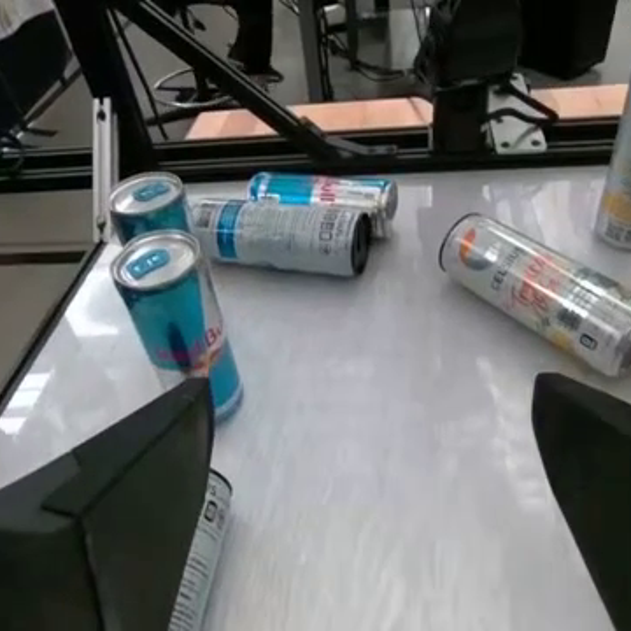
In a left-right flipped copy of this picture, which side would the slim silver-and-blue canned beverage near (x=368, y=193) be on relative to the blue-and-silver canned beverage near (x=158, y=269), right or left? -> left
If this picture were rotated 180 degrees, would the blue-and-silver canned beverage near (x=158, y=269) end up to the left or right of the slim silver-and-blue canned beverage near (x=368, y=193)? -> right
